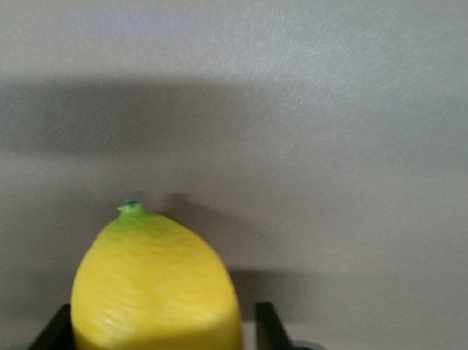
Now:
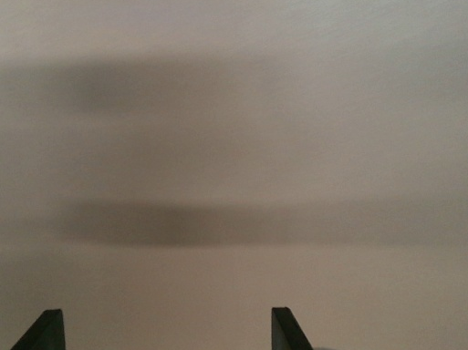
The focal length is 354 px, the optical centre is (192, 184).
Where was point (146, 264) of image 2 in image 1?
out of view
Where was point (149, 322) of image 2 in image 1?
out of view
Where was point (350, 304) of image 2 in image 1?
out of view
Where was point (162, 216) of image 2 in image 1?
out of view
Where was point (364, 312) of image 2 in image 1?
out of view
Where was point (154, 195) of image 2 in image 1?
out of view
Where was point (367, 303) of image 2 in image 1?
out of view
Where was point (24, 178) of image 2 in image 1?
out of view
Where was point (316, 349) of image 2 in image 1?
on the gripper
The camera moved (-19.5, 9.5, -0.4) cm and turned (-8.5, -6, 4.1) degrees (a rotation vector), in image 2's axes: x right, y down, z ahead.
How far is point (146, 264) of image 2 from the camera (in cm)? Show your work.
Same point in image 1: out of view, so can't triangulate
Depth by eye ≈ 25.8 cm
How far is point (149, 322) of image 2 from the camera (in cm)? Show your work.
Same point in image 1: out of view, so can't triangulate
Depth by eye ≈ 27.7 cm
